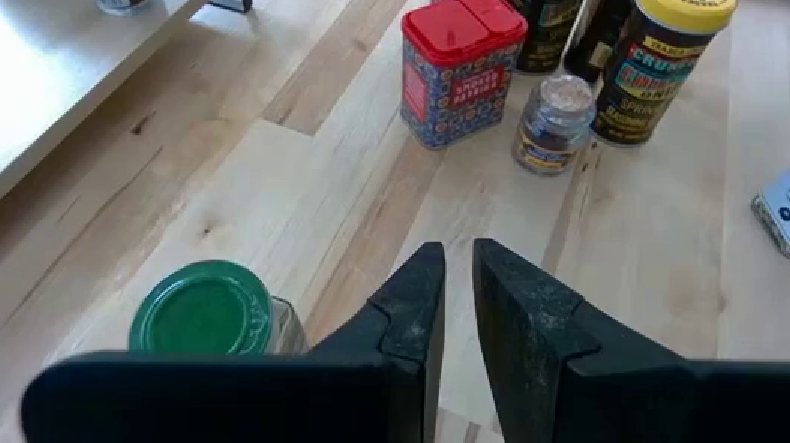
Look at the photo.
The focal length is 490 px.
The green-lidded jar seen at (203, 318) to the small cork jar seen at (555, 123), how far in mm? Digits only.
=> 211
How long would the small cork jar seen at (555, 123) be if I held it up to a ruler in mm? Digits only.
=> 64
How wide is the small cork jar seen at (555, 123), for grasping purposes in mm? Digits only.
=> 40
